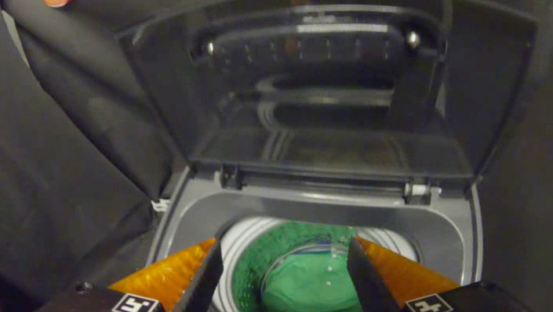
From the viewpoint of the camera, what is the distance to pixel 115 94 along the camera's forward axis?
0.54 metres

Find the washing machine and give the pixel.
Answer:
(314,207)

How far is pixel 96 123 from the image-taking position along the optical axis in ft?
1.78

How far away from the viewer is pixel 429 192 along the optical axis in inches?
9.78

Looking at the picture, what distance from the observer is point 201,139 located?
313 mm

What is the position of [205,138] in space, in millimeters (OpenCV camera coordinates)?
(-88, -24, 310)

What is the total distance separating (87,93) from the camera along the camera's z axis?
1.597 ft

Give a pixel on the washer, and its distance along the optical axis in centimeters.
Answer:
(448, 235), 22.1 centimeters

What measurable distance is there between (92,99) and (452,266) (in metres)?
0.77

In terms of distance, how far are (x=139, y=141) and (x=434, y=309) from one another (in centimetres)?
74.3

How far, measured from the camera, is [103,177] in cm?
59.4

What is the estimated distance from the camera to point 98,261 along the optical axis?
0.51 metres

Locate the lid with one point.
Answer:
[321,86]

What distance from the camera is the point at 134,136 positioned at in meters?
0.63

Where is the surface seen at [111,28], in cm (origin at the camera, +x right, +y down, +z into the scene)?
(-37.7, -32.4, 42.3)
